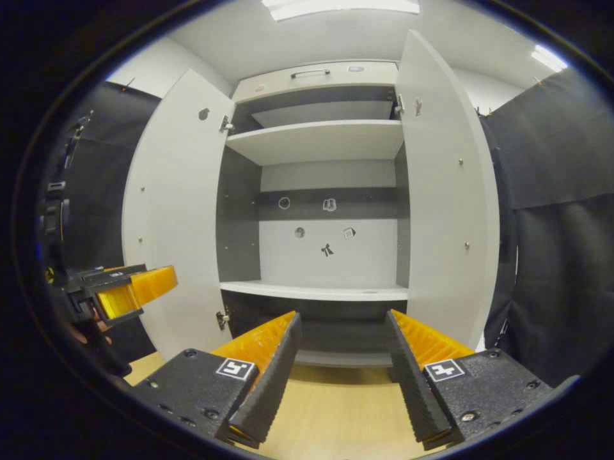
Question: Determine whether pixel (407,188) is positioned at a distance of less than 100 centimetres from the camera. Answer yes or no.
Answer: yes

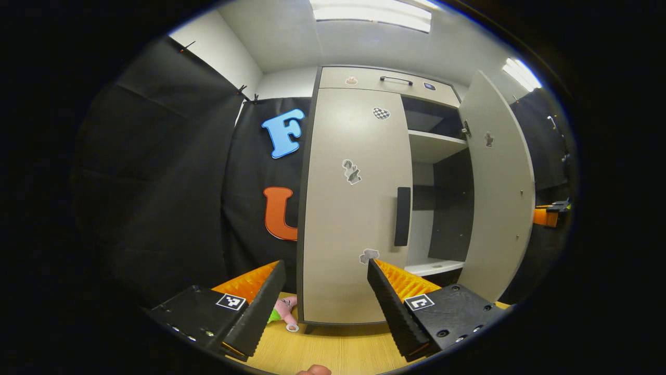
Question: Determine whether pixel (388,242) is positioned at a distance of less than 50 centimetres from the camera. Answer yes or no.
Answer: yes

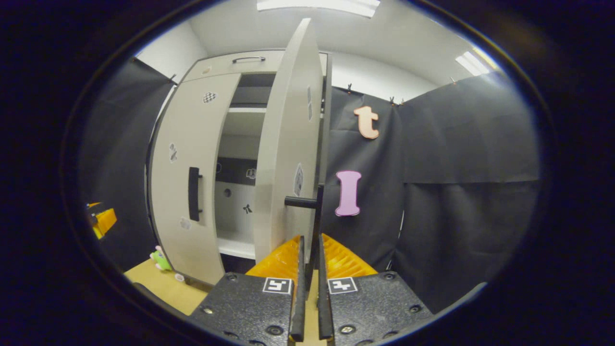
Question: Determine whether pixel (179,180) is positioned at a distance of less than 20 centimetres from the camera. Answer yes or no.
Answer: no

